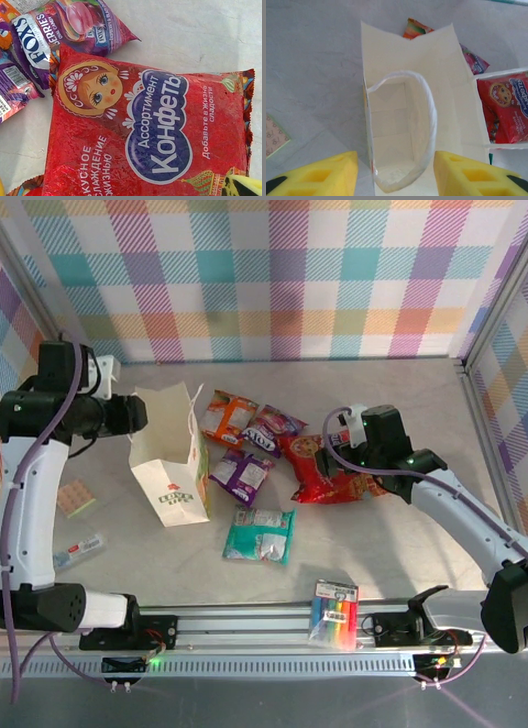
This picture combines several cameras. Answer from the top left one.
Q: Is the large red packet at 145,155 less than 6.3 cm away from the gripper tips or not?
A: No
